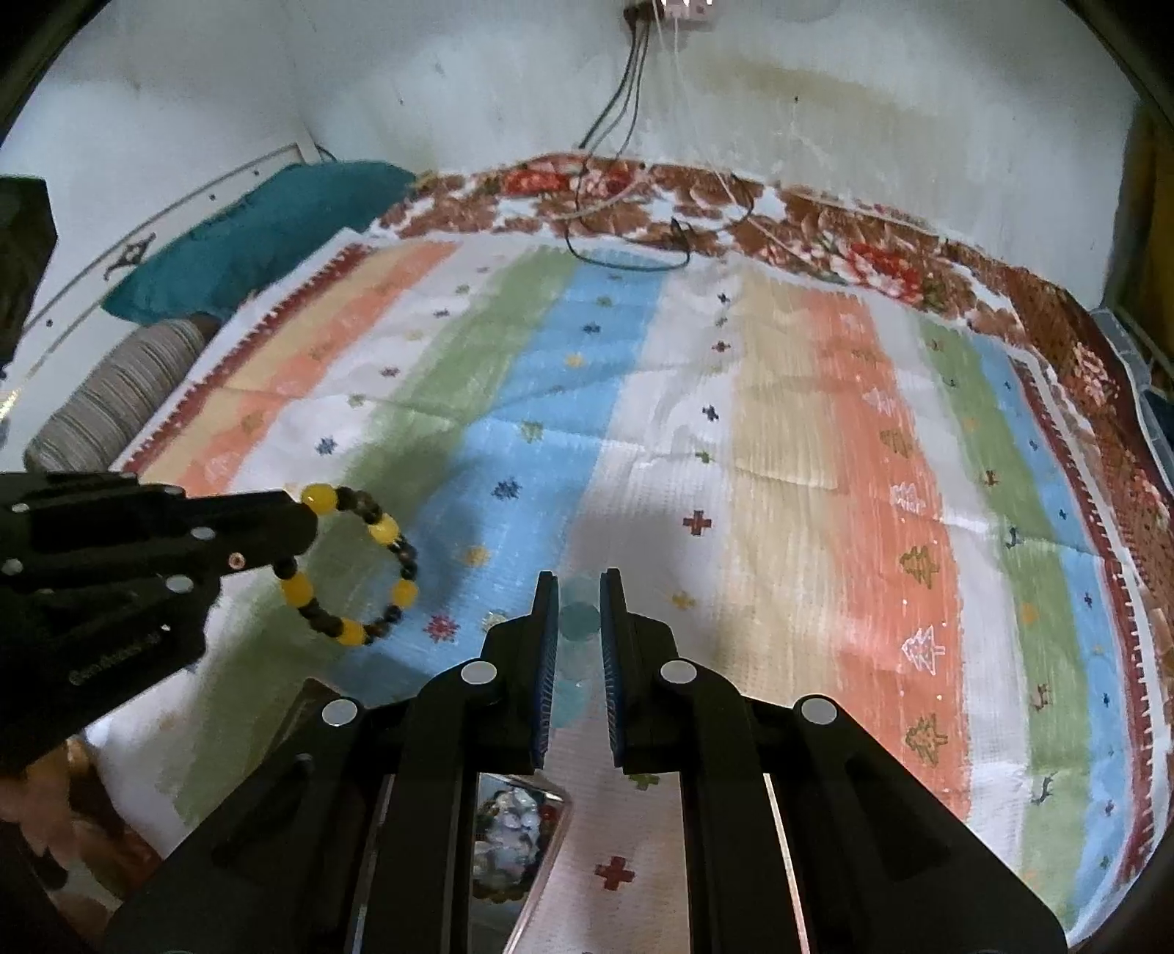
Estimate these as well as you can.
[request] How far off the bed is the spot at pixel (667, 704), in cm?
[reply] 17.8 centimetres
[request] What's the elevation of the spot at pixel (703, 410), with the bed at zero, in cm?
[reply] 0.0 centimetres
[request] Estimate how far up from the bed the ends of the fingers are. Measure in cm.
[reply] 13.9 centimetres
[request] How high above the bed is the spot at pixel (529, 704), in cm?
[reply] 18.1 centimetres
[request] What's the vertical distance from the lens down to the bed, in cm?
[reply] 26.3 centimetres
